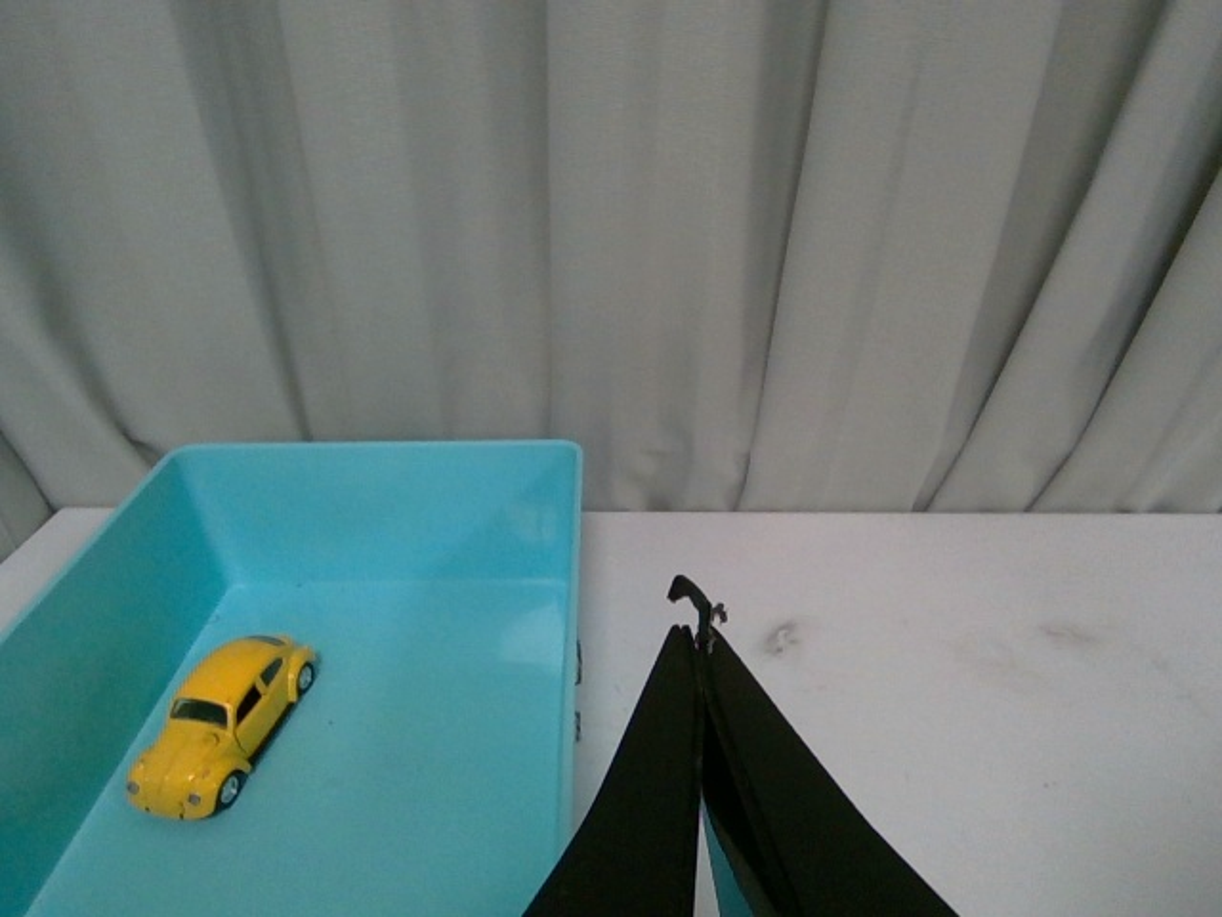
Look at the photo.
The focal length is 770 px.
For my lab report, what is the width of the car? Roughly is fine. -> 0.05 m or so.
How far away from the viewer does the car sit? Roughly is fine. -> 0.37 m from the camera.
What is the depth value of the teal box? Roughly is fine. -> It's 0.36 m away.
